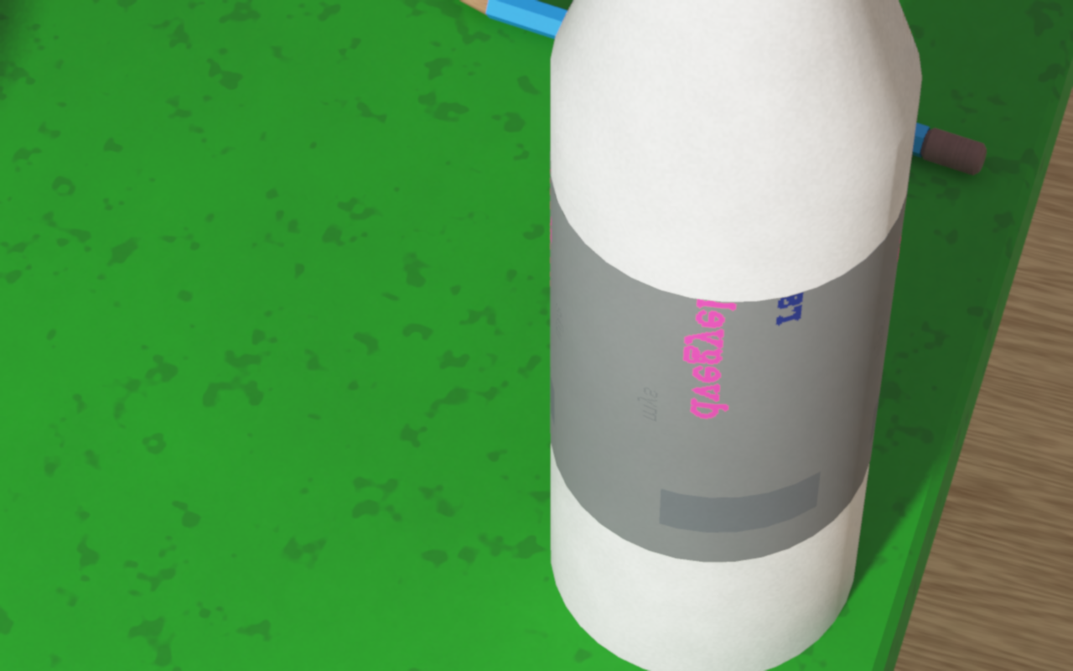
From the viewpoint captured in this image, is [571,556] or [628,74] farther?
[571,556]

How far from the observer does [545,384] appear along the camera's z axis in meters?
0.637

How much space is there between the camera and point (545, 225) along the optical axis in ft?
2.176

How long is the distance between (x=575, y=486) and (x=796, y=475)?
0.146ft

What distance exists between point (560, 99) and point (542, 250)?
0.535 feet

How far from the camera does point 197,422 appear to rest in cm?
63.1

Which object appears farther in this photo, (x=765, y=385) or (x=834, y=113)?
(x=765, y=385)

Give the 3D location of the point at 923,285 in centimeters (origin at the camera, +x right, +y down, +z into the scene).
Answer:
(8.1, -1.0, 65.3)

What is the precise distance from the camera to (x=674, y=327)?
51.0 centimetres

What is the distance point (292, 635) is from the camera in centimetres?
60.0

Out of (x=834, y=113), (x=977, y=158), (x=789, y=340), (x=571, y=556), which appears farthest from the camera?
(x=977, y=158)

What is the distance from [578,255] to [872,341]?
55 millimetres

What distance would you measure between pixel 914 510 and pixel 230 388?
0.141 metres

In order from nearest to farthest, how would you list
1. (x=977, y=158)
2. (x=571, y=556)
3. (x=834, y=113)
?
(x=834, y=113)
(x=571, y=556)
(x=977, y=158)

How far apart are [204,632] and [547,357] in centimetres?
9.4

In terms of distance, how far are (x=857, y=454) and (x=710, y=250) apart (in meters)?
0.080

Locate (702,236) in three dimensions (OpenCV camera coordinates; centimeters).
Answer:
(2.6, -1.6, 49.1)

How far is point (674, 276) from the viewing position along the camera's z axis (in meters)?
0.500

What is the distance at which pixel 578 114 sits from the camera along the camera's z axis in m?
0.492

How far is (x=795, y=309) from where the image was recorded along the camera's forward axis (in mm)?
507

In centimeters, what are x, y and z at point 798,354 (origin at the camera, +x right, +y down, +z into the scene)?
(4.4, 0.3, 51.7)

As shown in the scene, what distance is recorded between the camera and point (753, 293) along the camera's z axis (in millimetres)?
501
